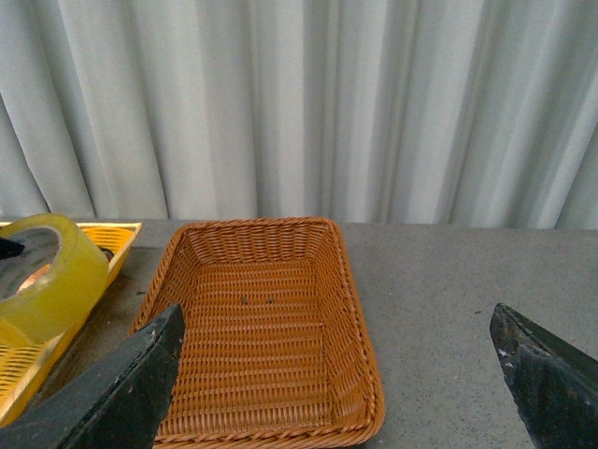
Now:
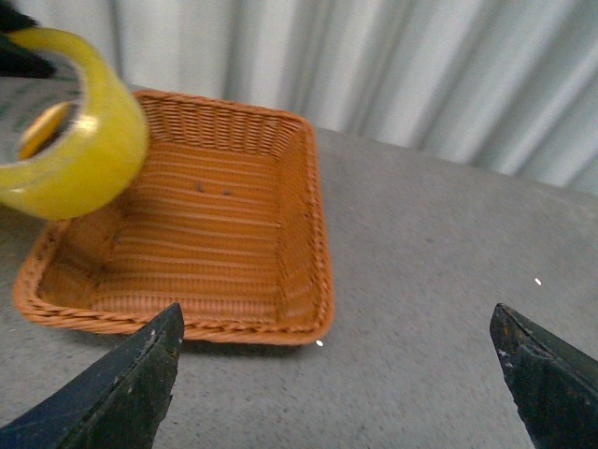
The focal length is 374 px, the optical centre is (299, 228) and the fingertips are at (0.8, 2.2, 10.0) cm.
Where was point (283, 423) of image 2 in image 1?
out of view
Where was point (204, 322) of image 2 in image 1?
[259, 433]
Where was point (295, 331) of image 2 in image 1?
[348, 430]
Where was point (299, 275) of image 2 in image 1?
[347, 371]
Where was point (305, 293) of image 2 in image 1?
[354, 388]
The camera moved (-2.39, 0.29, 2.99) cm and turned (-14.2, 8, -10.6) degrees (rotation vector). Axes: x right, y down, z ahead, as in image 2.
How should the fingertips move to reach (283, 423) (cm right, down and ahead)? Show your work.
Same point in image 1: out of view, so can't triangulate
Estimated depth ≈ 30.0 cm
Right of the camera ≈ -1.3 cm
Down from the camera ≈ 15.8 cm
From the fingertips = (right, down, depth) - fingertips = (-1.3, 15.8, 30.0) - (0.8, 2.2, 10.0) = (-2.1, 13.6, 20.0) cm
Is that point where the fingertips would close? no
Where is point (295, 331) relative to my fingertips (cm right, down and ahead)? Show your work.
Same point in image 1: (348, 430)
Lens distortion: small
Corrected for the turn = (348, 430) rotated by (14.2, -8, 10.6) degrees = (267, 323)
Parallax in x = 267 - 295 = -28 px
Pixels from centre = 267 - 299 = -32 px
Depth = (focal length * move right - pixels from centre * move ahead) / parallax = (374 * (-2.39) - (-32) * 2.99) / (-28) = (-893.86 - (-95.68)) / (-28) = -798.18 / (-28) = 28.5 cm
Right of the camera = (x - centre x) * depth / focal length = (295 - 299) * 28.5 / 374 = -0.3 cm
Down from the camera = (y - centre y) * depth / focal length = (331 - 228) * 28.5 / 374 = 7.8 cm
From the fingertips = (right, down, depth) - fingertips = (-0.3, 7.8, 28.5) - (0.8, 2.2, 10.0) = (-1.1, 5.6, 18.5) cm
Is that point where the fingertips would close? no
